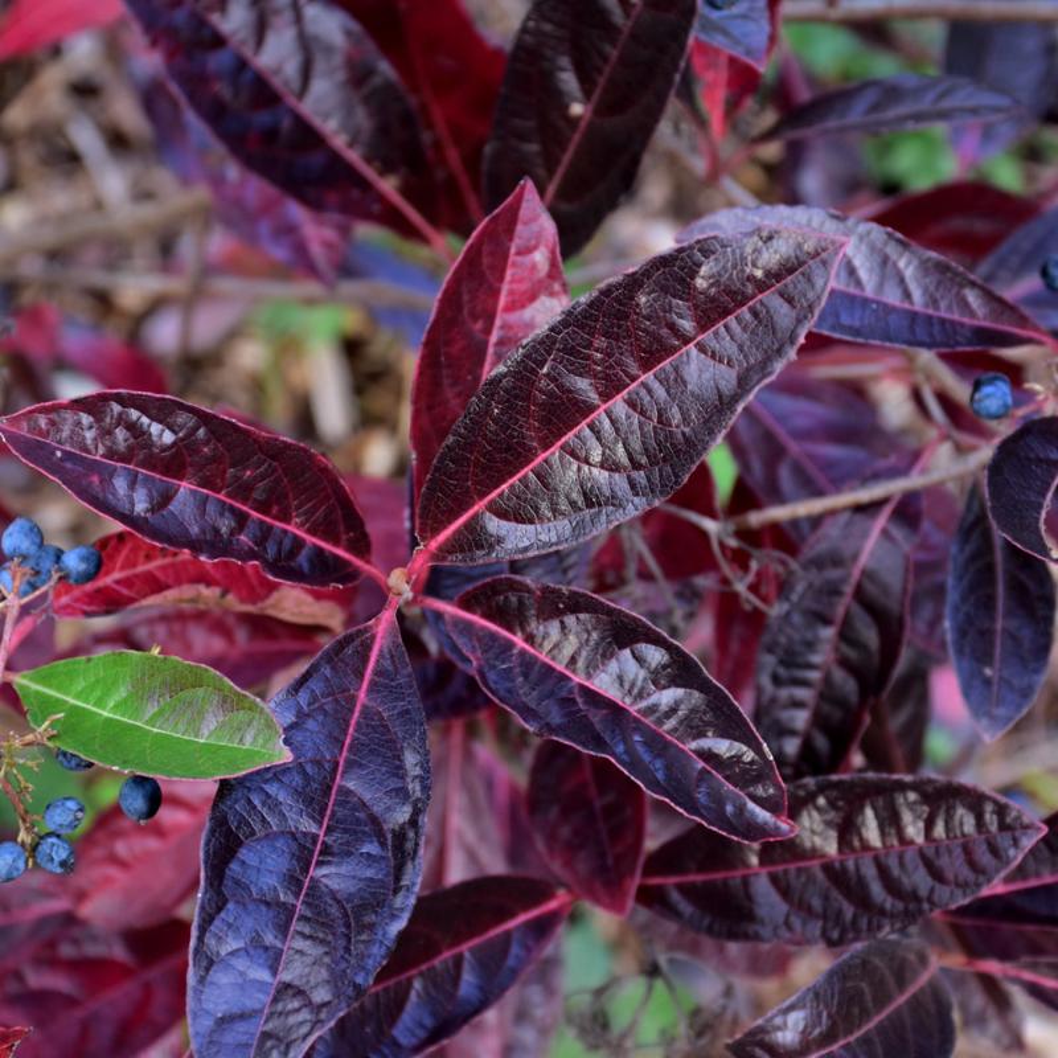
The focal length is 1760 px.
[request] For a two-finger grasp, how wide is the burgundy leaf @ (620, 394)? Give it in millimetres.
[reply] Maybe 36 millimetres.
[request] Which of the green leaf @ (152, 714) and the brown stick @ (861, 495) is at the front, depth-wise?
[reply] Closer: the green leaf
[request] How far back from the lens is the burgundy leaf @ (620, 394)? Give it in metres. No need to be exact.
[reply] The burgundy leaf @ (620, 394) sits about 0.31 metres away.
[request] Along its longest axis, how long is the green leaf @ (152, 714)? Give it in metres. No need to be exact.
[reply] My estimate is 0.05 metres.
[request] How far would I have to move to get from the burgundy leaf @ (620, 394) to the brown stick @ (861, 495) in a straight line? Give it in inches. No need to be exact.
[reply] 4 inches or so.
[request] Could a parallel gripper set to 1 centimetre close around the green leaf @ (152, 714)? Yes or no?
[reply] No.
